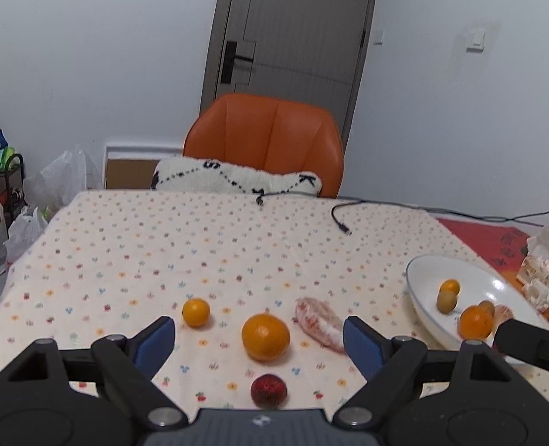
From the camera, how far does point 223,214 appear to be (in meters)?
0.49

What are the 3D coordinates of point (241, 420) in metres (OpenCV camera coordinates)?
(-0.006, 0.039, 0.056)

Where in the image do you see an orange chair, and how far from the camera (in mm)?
(264, 141), 985 mm

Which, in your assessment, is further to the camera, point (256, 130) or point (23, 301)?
point (256, 130)

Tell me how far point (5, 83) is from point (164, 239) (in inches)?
66.34

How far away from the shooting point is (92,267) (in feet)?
1.00

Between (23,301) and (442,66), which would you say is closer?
(23,301)

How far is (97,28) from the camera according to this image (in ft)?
4.05

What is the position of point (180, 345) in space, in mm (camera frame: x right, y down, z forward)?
(-76, 98, 241)

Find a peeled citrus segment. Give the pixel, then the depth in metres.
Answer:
[318,324], 0.270 metres

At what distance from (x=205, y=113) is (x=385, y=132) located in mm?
990

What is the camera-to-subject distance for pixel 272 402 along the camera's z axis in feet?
0.65

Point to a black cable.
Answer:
(342, 227)

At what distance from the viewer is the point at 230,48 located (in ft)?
4.88

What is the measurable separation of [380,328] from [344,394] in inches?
3.92

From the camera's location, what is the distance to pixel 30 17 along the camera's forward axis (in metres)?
1.06

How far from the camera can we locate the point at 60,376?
0.06m

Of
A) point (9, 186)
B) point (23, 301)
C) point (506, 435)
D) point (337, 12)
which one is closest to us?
point (506, 435)

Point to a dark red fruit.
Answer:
(269,390)

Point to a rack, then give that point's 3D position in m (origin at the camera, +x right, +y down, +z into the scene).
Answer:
(8, 172), at (-1.329, -0.284, 1.213)

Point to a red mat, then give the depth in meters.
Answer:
(495, 237), 0.666 meters

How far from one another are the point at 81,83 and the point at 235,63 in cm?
80.5

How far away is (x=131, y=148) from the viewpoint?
5.112 feet
